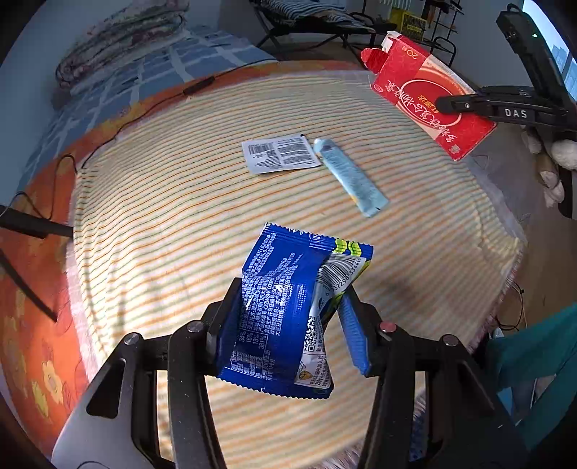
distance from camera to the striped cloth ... 20.2 cm
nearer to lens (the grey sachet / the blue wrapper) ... the blue wrapper
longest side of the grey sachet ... 8.0 cm
